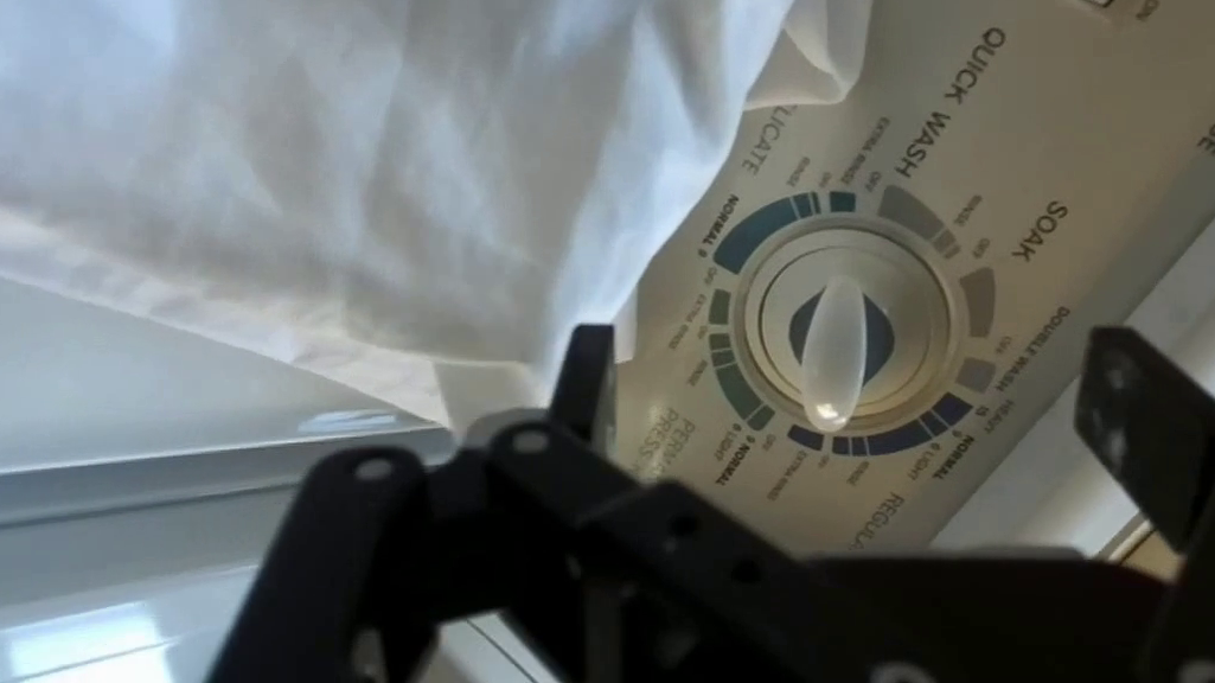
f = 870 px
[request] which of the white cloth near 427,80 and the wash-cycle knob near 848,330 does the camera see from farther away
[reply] The wash-cycle knob.
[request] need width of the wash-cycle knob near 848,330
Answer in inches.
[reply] Best guess: 2.5in.
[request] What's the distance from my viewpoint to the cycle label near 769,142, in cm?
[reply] The cycle label near 769,142 sits about 26.2cm away.
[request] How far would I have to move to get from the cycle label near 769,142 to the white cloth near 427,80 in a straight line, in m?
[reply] roughly 0.128m
